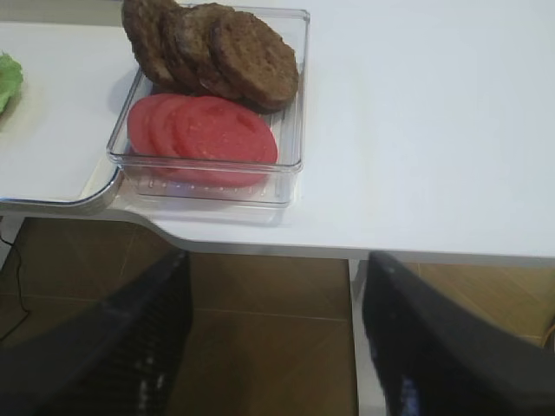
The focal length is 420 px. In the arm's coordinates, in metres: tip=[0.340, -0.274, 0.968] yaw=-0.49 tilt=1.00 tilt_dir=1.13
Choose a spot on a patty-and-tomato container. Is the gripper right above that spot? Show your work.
Patty-and-tomato container: pixel (291, 105)
Spot straight below the gripper: (294, 390)
Offset right in the image: about 0.001 m
Offset up in the image: about 0.235 m
Image right, in the arm's axes = (cos(yaw), sin(yaw)) = (cos(-0.49), sin(-0.49)) = (0.882, -0.471)
Image up, in the arm's axes = (-sin(yaw), cos(yaw)) = (0.471, 0.882)
Move = offset right * image right + offset up * image up = 0.001 * (0.882, -0.471) + 0.235 * (0.471, 0.882) = (0.112, 0.207) m
New position = tip + move = (0.340, -0.274) + (0.112, 0.207) = (0.452, -0.067) m
Distance to move = sqrt(0.112^2 + 0.207^2) = 0.235 m
Lined up (within 0.02 m)? 0.235 >= 0.02, so no
